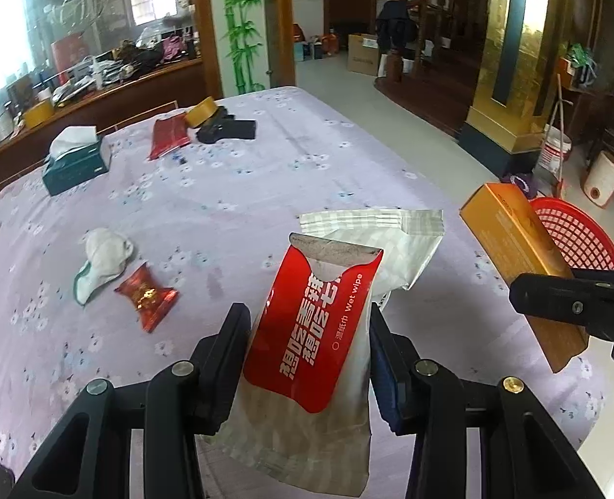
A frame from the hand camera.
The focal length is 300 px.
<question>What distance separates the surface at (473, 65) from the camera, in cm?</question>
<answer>216.5</answer>
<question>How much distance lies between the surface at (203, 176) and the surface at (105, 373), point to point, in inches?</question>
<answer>12.6</answer>
